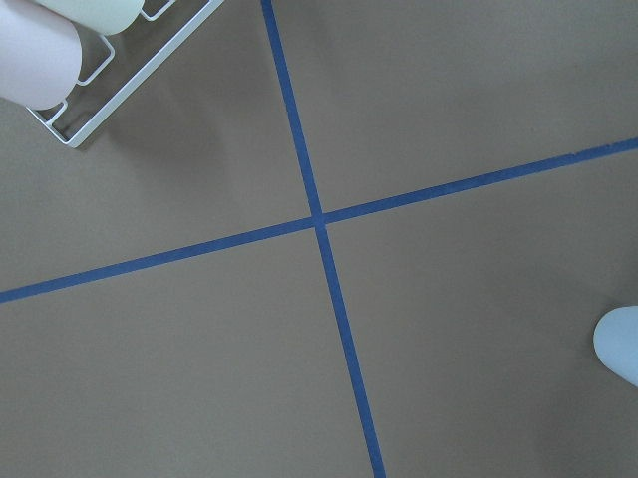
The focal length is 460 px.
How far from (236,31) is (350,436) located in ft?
1.258

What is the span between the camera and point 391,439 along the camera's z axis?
405mm

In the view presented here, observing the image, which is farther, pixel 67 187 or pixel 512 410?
pixel 67 187

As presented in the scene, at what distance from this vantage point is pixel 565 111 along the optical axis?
416 mm

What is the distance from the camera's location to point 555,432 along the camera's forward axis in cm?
40.0

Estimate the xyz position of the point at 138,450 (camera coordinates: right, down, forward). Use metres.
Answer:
(-0.162, 0.187, 0.413)

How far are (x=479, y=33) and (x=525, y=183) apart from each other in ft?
0.474

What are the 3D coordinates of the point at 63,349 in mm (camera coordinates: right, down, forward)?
(-233, 98, 421)

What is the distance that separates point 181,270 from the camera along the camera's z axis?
16.57 inches

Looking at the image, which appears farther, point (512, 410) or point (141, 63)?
point (141, 63)

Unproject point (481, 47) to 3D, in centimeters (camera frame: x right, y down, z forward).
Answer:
(14.8, -17.8, 42.3)

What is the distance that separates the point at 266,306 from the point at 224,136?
0.525ft

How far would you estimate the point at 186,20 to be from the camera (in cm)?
43.3

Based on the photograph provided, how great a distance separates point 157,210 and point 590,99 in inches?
15.97

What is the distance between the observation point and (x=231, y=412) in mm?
411

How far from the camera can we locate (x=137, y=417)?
41.4 cm

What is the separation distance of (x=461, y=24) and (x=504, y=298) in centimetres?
25.2

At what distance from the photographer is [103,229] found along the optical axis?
1.399 ft

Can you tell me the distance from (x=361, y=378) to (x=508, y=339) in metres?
0.134

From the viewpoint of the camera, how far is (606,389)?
40.0 centimetres
